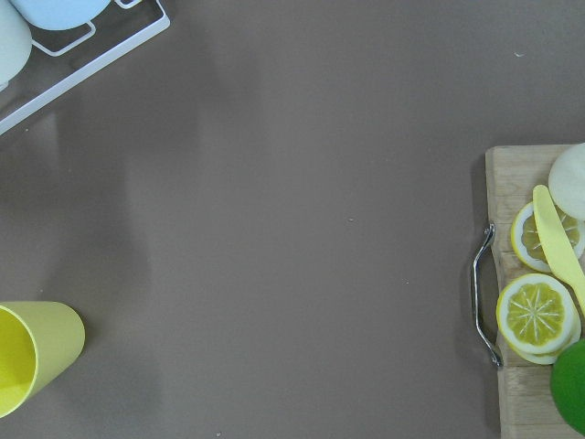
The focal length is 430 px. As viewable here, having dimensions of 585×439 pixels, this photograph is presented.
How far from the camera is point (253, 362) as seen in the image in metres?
0.348

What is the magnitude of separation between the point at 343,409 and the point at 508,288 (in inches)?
6.30

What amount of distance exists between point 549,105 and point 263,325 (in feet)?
0.992

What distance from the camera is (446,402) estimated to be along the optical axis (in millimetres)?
344

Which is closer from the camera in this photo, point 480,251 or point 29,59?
point 480,251

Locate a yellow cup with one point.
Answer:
[31, 353]

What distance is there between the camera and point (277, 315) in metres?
0.351

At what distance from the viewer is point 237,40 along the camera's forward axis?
1.199 ft

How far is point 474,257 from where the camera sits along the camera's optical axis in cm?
34.6

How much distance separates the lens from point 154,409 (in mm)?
347

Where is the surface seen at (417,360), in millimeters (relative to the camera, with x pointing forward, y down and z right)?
(346, 113, 101)

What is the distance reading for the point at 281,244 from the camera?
354 millimetres

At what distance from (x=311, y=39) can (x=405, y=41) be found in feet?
0.264

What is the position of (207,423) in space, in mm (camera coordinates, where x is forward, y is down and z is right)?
(346, 164, -70)

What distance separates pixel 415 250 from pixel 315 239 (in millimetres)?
83

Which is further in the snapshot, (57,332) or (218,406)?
(218,406)

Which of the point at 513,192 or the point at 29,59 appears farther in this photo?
the point at 29,59

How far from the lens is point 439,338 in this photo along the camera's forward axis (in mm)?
347
